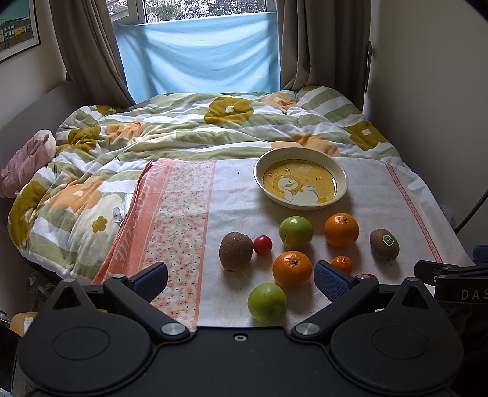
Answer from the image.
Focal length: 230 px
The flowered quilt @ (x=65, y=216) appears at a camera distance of 67.3 cm.
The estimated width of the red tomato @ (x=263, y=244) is 3.1 cm.
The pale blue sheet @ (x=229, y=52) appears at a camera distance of 133.3 cm.
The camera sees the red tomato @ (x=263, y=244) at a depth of 36.0 cm.
